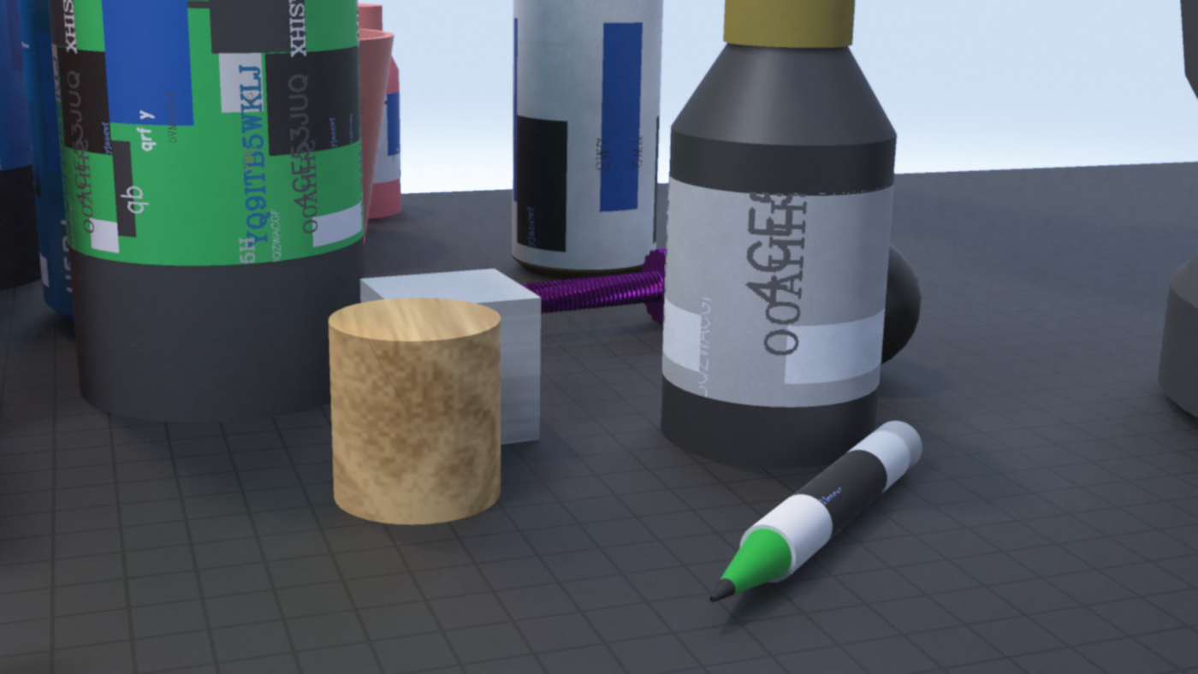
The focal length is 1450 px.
which of the marker located at [820, 509] and the spot at pixel [1188, 177] does the camera see from farther away Answer: The spot at pixel [1188, 177].
What's the camera's distance to the bottle located at [777, 243]? Answer: 32.4 cm.
Now find how far the marker located at [820, 509] is from the bottle located at [777, 243]. Answer: 6.6 cm.
Give me the range from the camera to the cylinder located at [415, 409]. Answer: 29.5 cm.
From this vantage point, how far off is the spot at pixel [153, 605]? Answer: 26.4 cm.
If you stretched a string from the cylinder located at [415, 409] straight to the spot at pixel [153, 605], how long would it be? Answer: 6.4 cm.
From the camera's point of view, is the spot at pixel [282, 485] more than 70 cm away? Return a boolean. Answer: False
What depth does the camera see the spot at pixel [661, 203] at? Answer: 67.2 cm.
